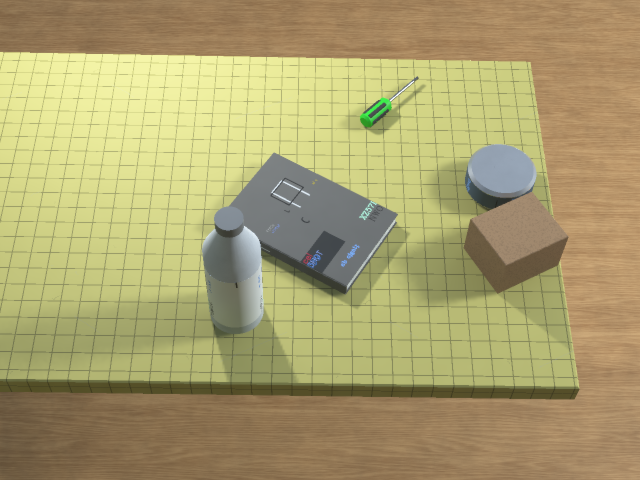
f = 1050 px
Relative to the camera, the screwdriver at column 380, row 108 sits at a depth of 138 cm.
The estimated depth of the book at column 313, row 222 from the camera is 127 cm.
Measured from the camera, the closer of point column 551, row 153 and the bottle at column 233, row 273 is the bottle at column 233, row 273.
